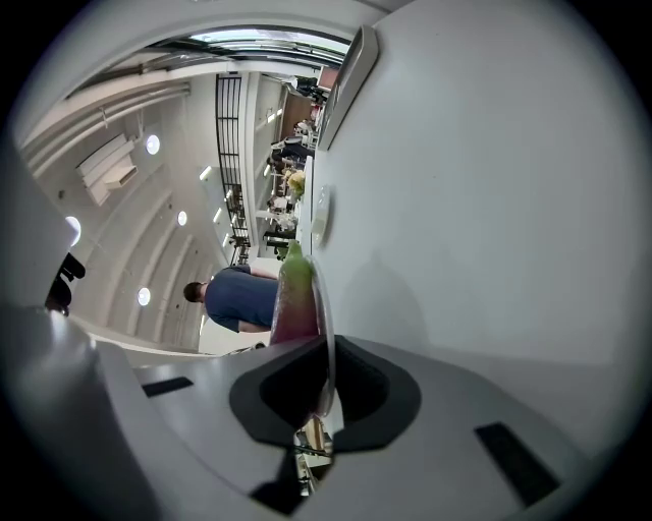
distance from pixel (462, 210) to the eggplant @ (295, 295): 12.0 cm
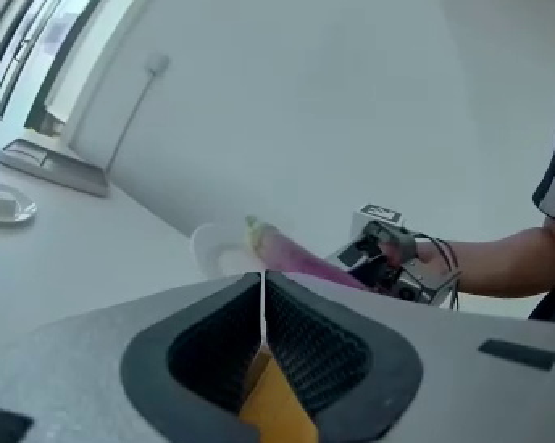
distance from pixel (292, 145) to the eggplant @ (296, 250): 61.4 cm
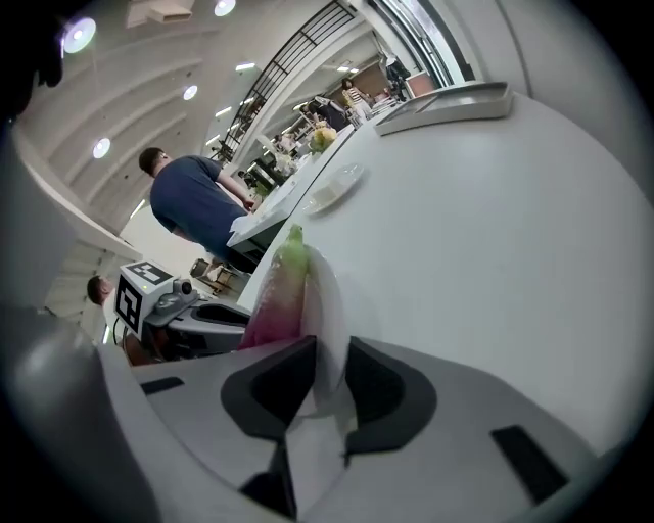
distance from the eggplant @ (276, 297) to pixel (429, 250): 12.3 cm
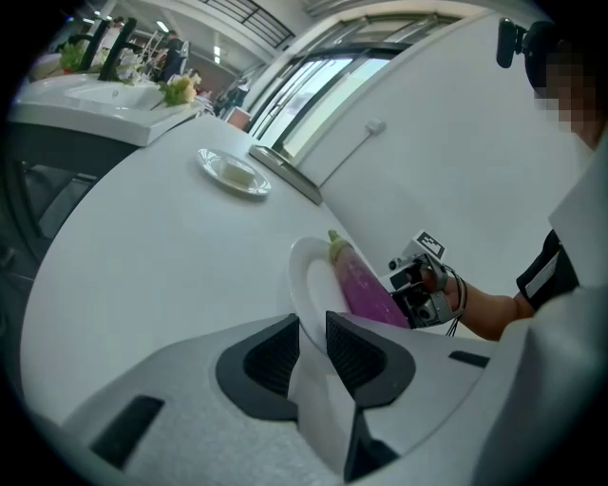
distance from pixel (378, 242) to pixel (355, 323): 61.0 cm
